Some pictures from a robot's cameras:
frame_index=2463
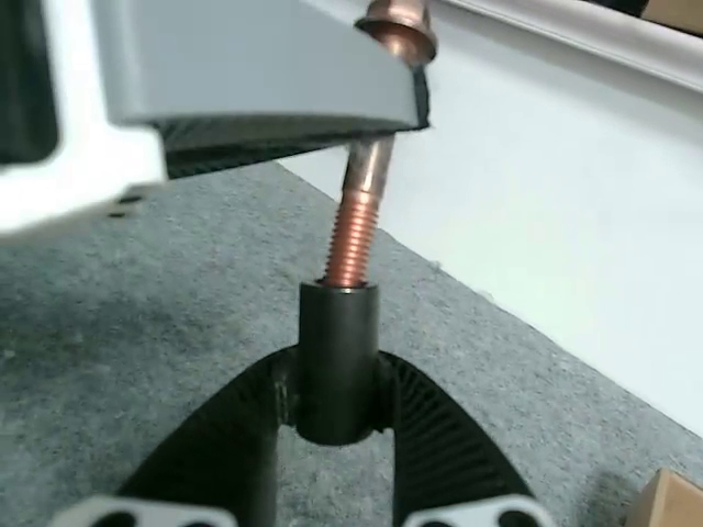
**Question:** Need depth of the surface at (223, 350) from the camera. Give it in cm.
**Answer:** 31.3

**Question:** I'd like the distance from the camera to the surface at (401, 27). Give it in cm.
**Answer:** 11.6

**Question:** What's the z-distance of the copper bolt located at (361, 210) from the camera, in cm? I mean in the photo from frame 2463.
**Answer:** 12.1

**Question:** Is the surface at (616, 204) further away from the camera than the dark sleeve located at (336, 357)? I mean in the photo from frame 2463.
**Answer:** yes

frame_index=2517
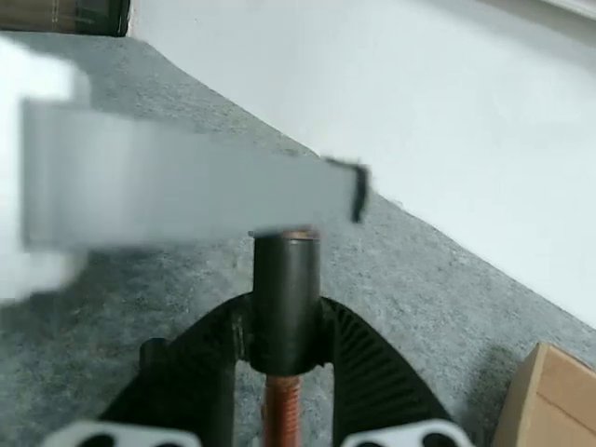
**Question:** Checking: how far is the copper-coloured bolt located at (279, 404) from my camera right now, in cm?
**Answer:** 11.7

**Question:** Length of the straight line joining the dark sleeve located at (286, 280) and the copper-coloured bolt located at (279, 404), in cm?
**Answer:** 3.5

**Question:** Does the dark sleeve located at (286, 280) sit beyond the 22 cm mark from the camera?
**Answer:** no

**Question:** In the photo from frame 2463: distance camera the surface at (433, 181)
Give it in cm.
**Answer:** 52.1

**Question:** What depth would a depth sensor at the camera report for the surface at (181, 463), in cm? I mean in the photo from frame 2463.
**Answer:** 8.3

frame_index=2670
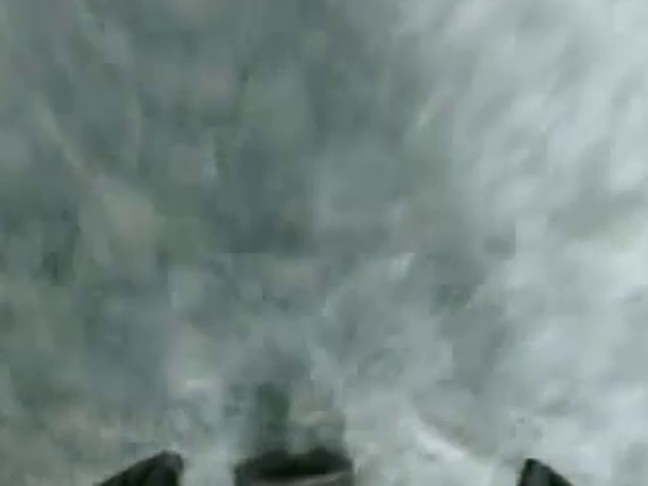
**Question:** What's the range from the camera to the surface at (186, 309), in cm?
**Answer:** 13.3

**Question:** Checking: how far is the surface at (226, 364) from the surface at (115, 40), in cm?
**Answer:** 5.1

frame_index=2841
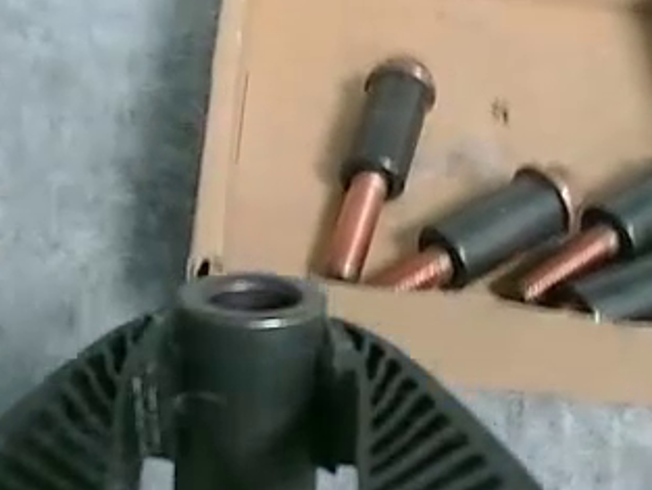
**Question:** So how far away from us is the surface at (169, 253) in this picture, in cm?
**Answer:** 23.5

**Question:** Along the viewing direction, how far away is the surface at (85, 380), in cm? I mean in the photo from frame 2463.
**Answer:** 26.0

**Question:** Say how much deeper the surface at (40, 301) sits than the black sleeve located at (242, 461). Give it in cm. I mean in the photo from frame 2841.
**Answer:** 10.4

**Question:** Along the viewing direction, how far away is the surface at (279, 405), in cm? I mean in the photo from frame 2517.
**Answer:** 11.7

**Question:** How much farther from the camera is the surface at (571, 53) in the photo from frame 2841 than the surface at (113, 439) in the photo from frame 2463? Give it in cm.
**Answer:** 6.7

